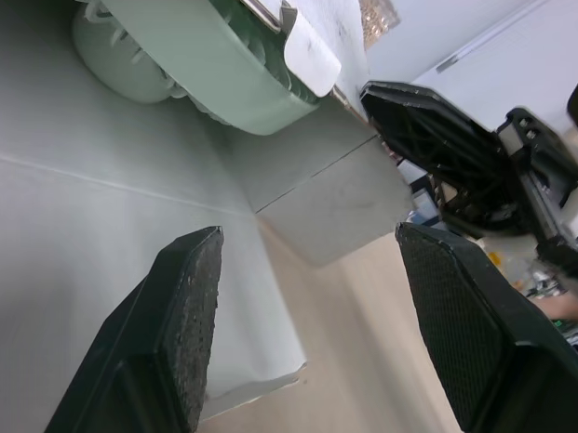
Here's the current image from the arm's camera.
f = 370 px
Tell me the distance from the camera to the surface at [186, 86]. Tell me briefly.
Roughly 120 millimeters from the viewpoint.

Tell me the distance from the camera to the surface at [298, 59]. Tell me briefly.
Roughly 105 millimeters from the viewpoint.

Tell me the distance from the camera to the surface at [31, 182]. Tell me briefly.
Roughly 108 millimeters from the viewpoint.

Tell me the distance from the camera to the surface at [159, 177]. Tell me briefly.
Roughly 156 millimeters from the viewpoint.

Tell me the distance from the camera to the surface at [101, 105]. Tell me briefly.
Roughly 147 millimeters from the viewpoint.

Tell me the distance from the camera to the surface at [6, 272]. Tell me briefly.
Roughly 90 millimeters from the viewpoint.

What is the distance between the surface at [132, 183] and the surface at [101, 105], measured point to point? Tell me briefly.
Close to 36 millimeters.

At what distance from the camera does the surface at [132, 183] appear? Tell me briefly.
I'd say 142 millimeters.

